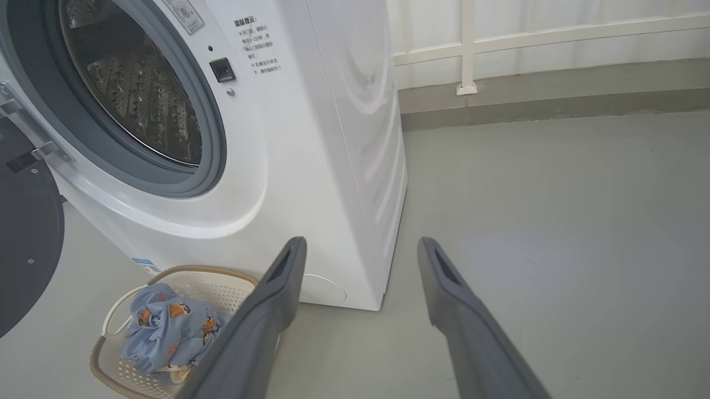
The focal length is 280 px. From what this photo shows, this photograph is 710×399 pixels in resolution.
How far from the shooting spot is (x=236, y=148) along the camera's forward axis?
0.352 m

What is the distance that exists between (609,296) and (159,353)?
29.21 inches

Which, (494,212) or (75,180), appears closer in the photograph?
(75,180)

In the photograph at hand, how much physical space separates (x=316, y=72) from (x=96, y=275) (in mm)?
998

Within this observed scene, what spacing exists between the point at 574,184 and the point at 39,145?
105.1cm

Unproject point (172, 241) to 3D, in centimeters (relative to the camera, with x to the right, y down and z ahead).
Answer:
(-34.0, 7.8, 51.5)

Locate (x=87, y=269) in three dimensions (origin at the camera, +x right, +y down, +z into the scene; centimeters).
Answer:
(-85.6, 22.5, 85.7)

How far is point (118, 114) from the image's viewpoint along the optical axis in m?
0.477

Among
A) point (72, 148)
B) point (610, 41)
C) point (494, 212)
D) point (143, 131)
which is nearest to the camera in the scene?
point (72, 148)

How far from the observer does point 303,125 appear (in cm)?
28.4

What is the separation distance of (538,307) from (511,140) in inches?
21.72

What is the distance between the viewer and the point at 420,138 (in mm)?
988

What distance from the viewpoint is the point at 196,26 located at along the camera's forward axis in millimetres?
258

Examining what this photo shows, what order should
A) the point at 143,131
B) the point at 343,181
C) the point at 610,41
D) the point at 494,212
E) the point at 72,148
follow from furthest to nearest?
the point at 610,41
the point at 494,212
the point at 143,131
the point at 72,148
the point at 343,181

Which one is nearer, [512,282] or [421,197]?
[512,282]

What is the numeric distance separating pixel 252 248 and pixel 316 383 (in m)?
0.247

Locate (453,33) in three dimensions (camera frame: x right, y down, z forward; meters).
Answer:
(0.333, -0.565, 0.944)

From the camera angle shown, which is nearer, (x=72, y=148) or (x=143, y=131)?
(x=72, y=148)

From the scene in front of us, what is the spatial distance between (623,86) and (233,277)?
46.88 inches

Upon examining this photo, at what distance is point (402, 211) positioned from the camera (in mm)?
727

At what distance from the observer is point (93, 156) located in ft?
1.406

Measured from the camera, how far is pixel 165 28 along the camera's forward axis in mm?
267

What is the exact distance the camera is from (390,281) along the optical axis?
575mm
